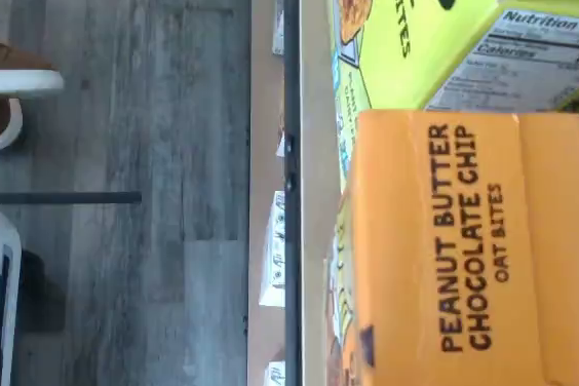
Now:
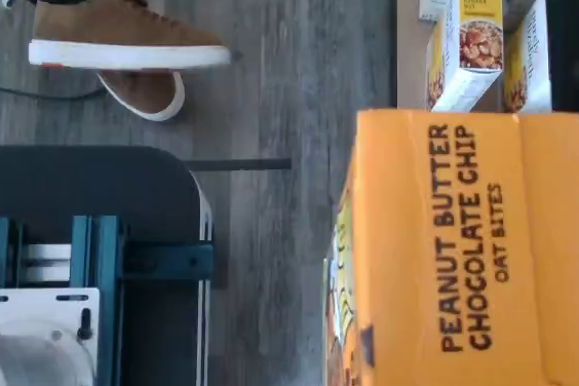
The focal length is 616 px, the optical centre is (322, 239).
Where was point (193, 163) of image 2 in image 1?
[28, 196]
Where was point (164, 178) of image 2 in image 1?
out of view
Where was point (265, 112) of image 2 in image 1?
[114, 143]
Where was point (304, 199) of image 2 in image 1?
[154, 234]
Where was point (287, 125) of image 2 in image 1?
[138, 157]
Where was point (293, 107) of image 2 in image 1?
[144, 138]
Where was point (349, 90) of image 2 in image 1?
[205, 123]
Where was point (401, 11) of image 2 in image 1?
[256, 45]
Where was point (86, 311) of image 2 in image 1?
out of view
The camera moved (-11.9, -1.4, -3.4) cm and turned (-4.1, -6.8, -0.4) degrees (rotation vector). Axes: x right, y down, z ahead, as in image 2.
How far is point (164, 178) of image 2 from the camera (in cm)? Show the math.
Same point in image 1: out of view, so can't triangulate
Depth by eye ~ 71.1 cm
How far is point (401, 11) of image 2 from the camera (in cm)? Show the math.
Same point in image 1: (256, 45)
Lens distortion: small
Without the rotation = (256, 45) rotated by (4.1, 6.8, 0.4) degrees = (330, -4)
Shift in x = 330 - 401 = -71 px
Pixels from centre = 330 - 322 = 8 px
Depth = (focal length * move right - pixels from centre * move ahead) / shift = (616 * (-11.9) - 8 * (-3.4)) / (-71) = (-7330.4 - (-27.2)) / (-71) = -7303.2 / (-71) = 102.9 cm
